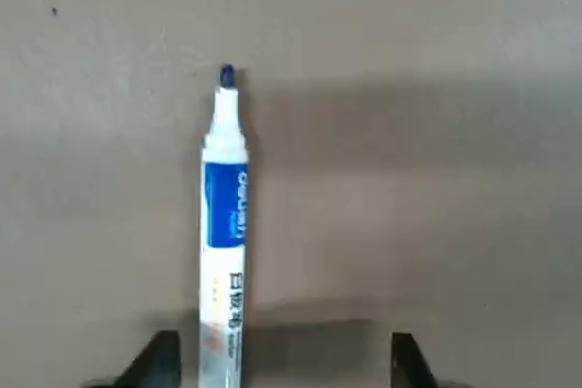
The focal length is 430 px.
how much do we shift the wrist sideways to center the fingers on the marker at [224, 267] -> Measured sideways from the fingers, the position of the marker at [224, 267] is 2.1 cm to the left.
